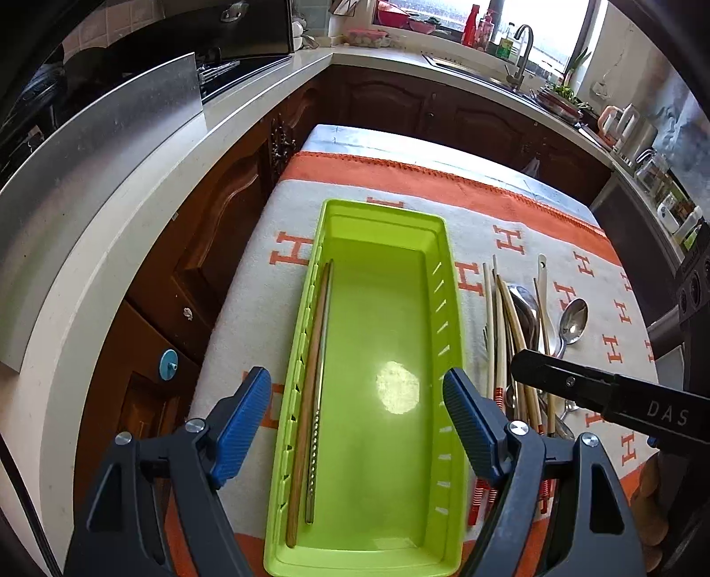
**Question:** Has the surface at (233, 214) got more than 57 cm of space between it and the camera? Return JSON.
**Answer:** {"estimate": false}

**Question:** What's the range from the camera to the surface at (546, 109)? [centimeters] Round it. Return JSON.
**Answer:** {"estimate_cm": 67}

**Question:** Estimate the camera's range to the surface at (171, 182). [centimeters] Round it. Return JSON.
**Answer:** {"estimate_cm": 18}

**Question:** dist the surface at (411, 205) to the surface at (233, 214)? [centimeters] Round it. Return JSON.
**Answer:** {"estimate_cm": 25}

